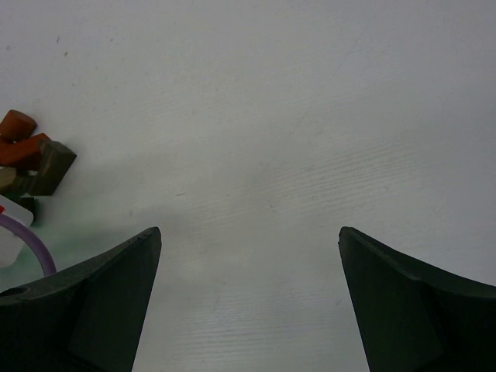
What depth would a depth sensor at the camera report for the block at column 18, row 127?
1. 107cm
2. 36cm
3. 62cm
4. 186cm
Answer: 2
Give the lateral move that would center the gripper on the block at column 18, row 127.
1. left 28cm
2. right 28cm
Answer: 1
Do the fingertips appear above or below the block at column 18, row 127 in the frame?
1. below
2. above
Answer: 1
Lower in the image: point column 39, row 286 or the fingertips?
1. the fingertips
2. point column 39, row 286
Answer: 2
